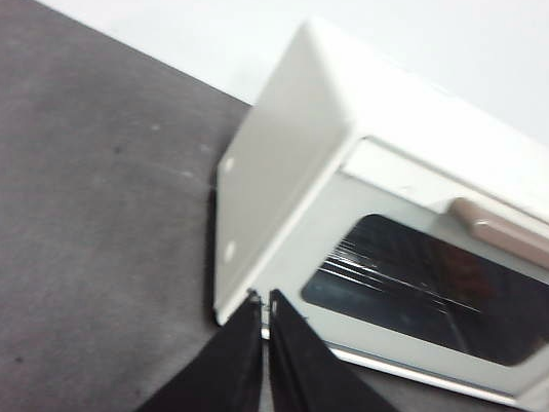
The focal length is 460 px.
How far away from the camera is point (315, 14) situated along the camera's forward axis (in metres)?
0.662

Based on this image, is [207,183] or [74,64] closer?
[207,183]

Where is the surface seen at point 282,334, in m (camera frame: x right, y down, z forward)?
(0.002, 0.026, 0.094)

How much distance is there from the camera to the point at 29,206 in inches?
14.40

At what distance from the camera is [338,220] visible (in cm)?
28.0

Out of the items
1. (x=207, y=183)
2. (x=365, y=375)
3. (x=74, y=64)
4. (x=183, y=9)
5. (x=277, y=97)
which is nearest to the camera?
(x=277, y=97)

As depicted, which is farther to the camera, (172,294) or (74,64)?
(74,64)

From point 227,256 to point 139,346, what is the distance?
3.52 inches

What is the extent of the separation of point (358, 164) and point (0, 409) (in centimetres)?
23.3

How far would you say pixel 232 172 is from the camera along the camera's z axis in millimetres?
432

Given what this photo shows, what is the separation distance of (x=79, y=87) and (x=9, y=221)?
0.244 metres

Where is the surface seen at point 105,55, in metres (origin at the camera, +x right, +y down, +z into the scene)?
(-0.231, -0.205, 0.629)

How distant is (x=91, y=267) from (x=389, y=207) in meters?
0.224

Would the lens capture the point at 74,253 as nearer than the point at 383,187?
No

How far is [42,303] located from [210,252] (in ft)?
0.521

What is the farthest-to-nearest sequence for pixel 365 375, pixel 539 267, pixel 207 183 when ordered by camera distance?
1. pixel 207 183
2. pixel 365 375
3. pixel 539 267

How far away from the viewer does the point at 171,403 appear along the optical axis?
72 millimetres

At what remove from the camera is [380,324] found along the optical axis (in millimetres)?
356

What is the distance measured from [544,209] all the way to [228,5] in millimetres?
522

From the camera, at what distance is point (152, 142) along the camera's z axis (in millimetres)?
527

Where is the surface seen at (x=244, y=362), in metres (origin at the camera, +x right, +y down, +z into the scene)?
(-0.005, 0.028, 0.084)

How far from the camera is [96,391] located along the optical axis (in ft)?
0.935

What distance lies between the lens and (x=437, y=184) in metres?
0.265
